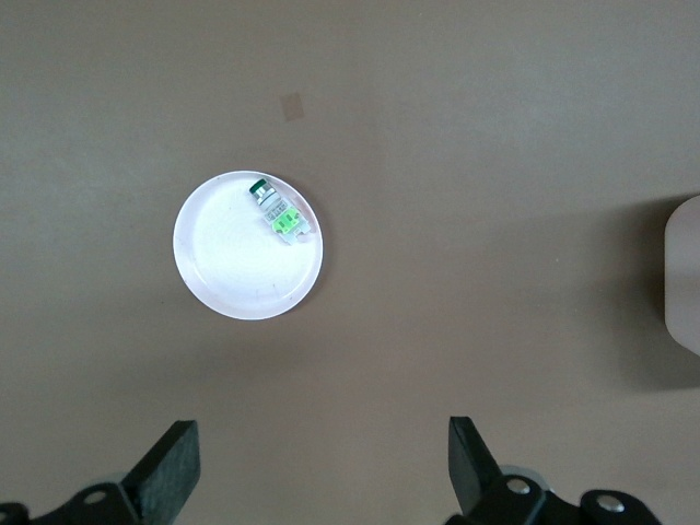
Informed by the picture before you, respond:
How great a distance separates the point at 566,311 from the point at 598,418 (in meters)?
0.161

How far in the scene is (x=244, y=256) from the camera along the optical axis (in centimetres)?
54.0

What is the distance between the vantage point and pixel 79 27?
0.499 meters

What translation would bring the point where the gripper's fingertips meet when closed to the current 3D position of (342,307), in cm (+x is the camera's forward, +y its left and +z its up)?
(38.6, 0.4, 1.0)

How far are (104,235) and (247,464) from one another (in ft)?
1.201

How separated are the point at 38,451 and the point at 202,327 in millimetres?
309

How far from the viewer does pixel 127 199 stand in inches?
20.98

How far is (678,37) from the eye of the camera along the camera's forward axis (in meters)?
0.485

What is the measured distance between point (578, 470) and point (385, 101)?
55.9 centimetres

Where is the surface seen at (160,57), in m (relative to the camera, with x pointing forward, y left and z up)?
(0.502, 0.231, 0.251)

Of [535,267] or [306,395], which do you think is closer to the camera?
[535,267]

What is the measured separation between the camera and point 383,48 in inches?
19.43

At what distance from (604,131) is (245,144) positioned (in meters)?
0.433

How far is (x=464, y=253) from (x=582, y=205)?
0.509ft

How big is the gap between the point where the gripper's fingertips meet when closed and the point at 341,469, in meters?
0.483

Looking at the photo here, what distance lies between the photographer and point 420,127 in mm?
508

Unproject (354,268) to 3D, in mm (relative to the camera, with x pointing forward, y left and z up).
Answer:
(541, -2, -2)

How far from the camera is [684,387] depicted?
558mm

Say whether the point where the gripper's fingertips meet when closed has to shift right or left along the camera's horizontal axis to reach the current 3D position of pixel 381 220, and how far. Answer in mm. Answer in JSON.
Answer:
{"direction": "right", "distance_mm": 45}

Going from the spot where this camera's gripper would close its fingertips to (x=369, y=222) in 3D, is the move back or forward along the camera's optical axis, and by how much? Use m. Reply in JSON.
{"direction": "forward", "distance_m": 0.365}

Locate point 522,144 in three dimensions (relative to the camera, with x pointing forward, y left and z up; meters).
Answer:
(0.509, -0.204, 0.148)

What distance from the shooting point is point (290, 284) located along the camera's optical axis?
1.782 ft

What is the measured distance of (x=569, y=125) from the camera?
504 mm
